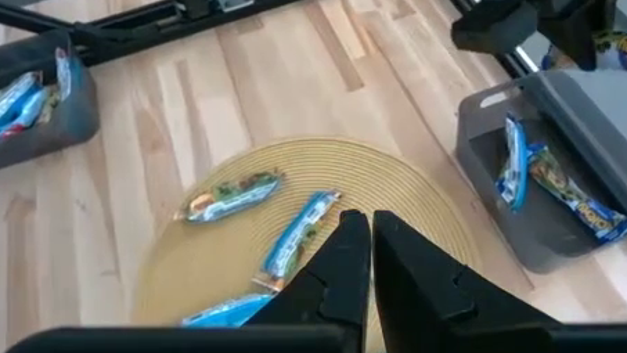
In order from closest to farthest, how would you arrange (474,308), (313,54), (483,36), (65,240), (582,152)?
(474,308) < (483,36) < (582,152) < (65,240) < (313,54)

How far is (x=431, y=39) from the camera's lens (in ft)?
2.067

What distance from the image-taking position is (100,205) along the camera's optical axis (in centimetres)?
56.0

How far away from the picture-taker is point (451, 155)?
0.537 metres

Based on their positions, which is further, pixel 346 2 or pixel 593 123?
pixel 346 2

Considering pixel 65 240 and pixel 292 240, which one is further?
pixel 65 240

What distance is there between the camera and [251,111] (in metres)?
0.604

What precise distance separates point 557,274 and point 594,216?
73 mm

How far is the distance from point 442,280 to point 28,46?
704 mm

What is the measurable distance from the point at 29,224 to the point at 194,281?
0.227 meters

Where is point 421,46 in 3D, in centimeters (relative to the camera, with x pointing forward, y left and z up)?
(62.6, -15.4, 18.5)

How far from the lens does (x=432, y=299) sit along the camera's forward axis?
64 mm

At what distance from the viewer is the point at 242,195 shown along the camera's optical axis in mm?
520

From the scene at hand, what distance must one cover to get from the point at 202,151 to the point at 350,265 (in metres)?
0.528

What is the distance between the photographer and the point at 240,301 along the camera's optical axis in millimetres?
459

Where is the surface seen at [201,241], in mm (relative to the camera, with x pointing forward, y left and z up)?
(520, 126, -73)

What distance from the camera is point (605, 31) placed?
318 mm

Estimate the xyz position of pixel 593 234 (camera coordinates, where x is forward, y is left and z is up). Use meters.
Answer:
(0.461, -0.295, -0.061)

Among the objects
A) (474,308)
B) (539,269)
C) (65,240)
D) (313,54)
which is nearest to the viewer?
(474,308)

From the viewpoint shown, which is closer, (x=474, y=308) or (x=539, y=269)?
(x=474, y=308)

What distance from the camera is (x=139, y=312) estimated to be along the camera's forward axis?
0.490 metres

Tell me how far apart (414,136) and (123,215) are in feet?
1.196
